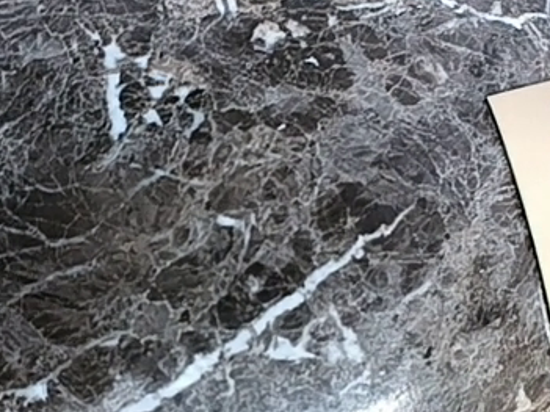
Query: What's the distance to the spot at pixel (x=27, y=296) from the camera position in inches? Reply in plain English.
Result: Approximately 6.7 inches.
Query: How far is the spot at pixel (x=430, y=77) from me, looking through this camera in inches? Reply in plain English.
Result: Depth: 10.1 inches.
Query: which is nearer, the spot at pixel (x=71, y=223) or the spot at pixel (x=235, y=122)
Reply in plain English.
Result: The closer one is the spot at pixel (x=71, y=223).
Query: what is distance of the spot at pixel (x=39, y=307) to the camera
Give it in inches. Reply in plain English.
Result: Maybe 6.7 inches.
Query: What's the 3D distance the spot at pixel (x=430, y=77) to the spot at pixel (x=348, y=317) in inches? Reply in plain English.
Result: About 4.9 inches, straight-line.
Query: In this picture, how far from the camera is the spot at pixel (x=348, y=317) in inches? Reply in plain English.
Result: It's roughly 8.6 inches from the lens.
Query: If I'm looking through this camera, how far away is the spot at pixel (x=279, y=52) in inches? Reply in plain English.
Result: Roughly 8.8 inches from the viewpoint.
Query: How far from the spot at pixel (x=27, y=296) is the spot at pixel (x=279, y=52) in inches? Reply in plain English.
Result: 5.5 inches
